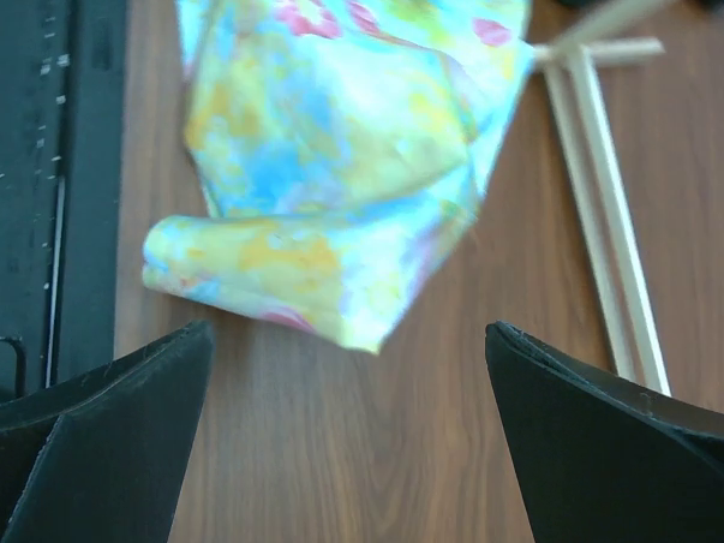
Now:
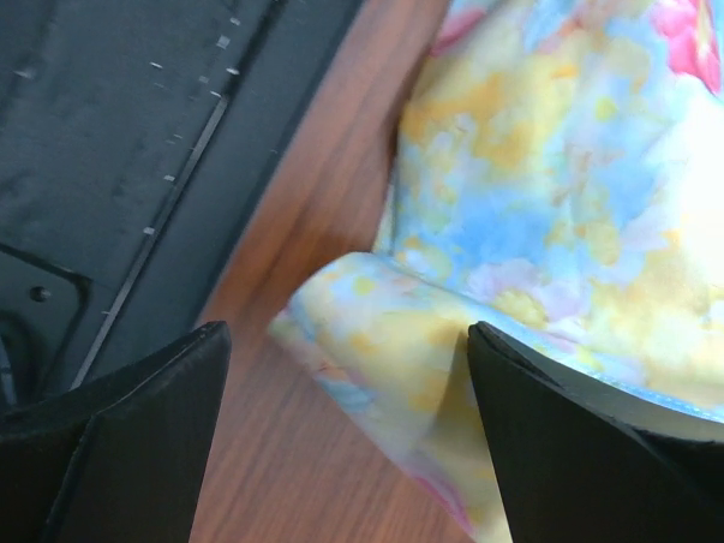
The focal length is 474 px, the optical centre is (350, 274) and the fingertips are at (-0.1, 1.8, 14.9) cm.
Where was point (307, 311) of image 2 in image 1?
[155, 254]
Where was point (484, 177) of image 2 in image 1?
[247, 146]
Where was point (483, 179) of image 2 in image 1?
[247, 147]
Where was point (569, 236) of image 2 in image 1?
[309, 152]
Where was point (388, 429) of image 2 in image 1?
[236, 295]
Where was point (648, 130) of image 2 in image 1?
[305, 71]
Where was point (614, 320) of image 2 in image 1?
[359, 185]
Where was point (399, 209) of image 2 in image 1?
[215, 196]
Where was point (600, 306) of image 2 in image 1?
[349, 183]
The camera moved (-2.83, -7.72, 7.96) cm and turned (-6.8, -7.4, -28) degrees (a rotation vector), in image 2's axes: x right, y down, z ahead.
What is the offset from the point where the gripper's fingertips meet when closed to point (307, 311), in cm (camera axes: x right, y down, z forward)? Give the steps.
Same point in image 1: (155, 254)
Lens distortion: small
Without the rotation = (155, 254) rotated by (6.8, 7.4, 28) degrees = (262, 127)
Shift in y = 127 - 311 = -184 px
Pixels from centre = 127 - 274 = -147 px
Depth = (focal length * move down - pixels from centre * move ahead) / shift = (474 * (-7.72) - (-147) * 7.96) / (-184) = (-3659.28 - (-1170.12)) / (-184) = -2489.16 / (-184) = 13.5 cm
Right of the camera = (x - centre x) * depth / focal length = (307 - 350) * 13.5 / 474 = -1.2 cm
Down from the camera = (y - centre y) * depth / focal length = (311 - 274) * 13.5 / 474 = 1.1 cm
From the fingertips = (right, down, depth) - fingertips = (-1.2, 1.1, 13.5) - (-0.1, 1.8, 14.9) = (-1.1, -0.7, -1.4) cm
If I closed now, would that point be between the fingertips? maybe
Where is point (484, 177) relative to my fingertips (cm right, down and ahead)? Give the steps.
Same point in image 1: (247, 146)
Lens distortion: small
Without the rotation = (247, 146) rotated by (6.8, 7.4, 28) degrees = (392, 67)
Shift in y = 67 - 177 = -110 px
Pixels from centre = 67 - 274 = -207 px
Depth = (focal length * move down - pixels from centre * move ahead) / shift = (474 * (-7.72) - (-207) * 7.96) / (-110) = (-3659.28 - (-1647.72)) / (-110) = -2011.56 / (-110) = 18.3 cm
Right of the camera = (x - centre x) * depth / focal length = (484 - 350) * 18.3 / 474 = 5.2 cm
Down from the camera = (y - centre y) * depth / focal length = (177 - 274) * 18.3 / 474 = -3.7 cm
From the fingertips = (right, down, depth) - fingertips = (5.2, -3.7, 18.3) - (-0.1, 1.8, 14.9) = (5.3, -5.5, 3.4) cm
If I closed now, would that point be between the fingertips? no
